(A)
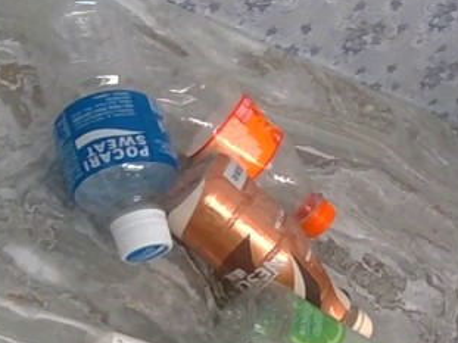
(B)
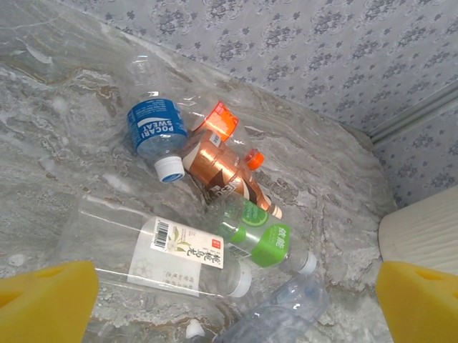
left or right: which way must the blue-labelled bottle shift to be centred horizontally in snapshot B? right
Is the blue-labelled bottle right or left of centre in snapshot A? left
